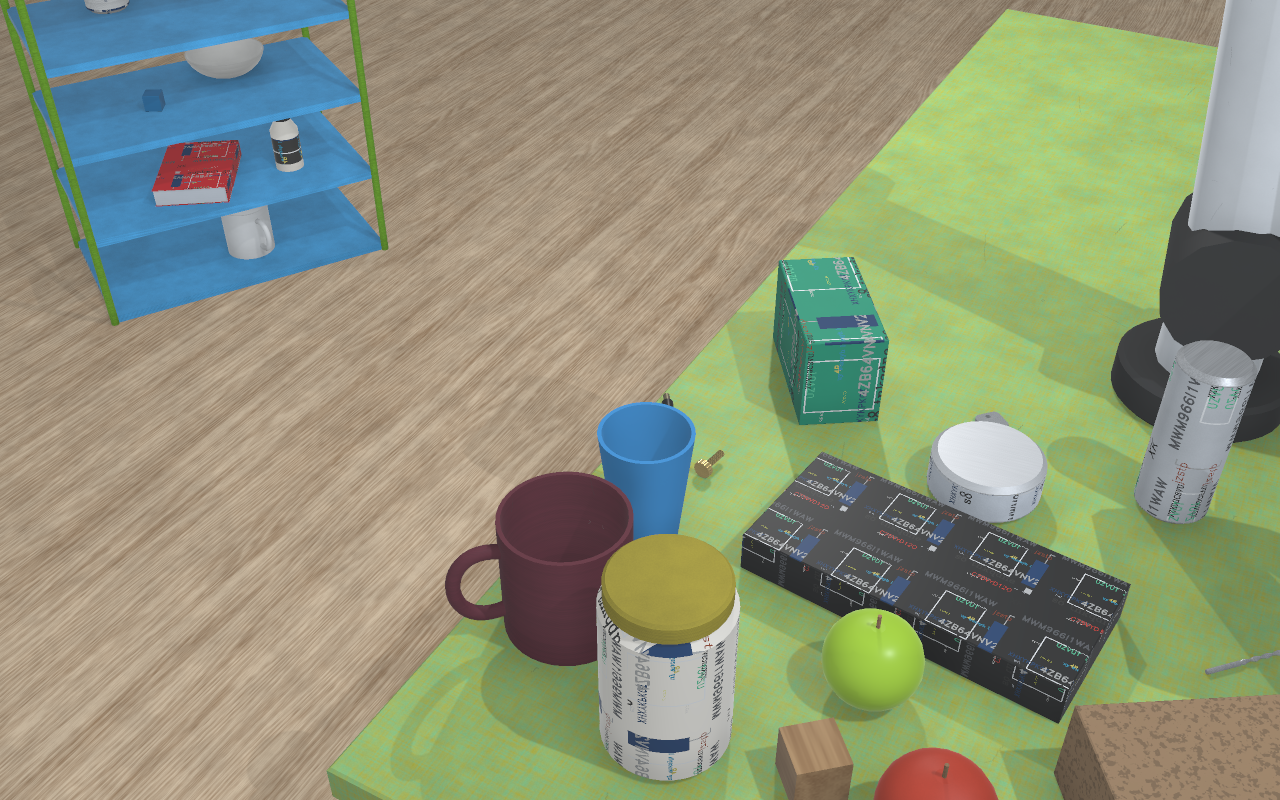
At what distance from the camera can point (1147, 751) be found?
71.3 cm

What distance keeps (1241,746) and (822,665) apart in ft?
0.79

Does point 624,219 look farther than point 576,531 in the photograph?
Yes

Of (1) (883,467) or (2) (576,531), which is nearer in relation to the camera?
(2) (576,531)

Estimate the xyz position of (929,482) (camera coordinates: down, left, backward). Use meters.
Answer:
(0.062, -0.219, -0.976)

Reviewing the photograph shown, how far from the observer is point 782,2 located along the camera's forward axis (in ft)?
11.72

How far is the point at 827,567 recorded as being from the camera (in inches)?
34.27

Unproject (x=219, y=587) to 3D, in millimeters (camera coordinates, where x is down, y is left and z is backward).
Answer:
(262, 587, -1798)

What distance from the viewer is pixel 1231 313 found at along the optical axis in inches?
38.04

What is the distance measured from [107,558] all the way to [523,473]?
611 mm

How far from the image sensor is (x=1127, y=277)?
1.22 meters

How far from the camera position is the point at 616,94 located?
3.09 meters

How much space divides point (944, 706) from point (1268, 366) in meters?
0.45

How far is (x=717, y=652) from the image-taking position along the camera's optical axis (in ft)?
2.34

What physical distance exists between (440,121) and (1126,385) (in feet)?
7.21

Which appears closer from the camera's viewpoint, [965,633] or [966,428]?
[965,633]

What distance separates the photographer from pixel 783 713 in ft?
2.67
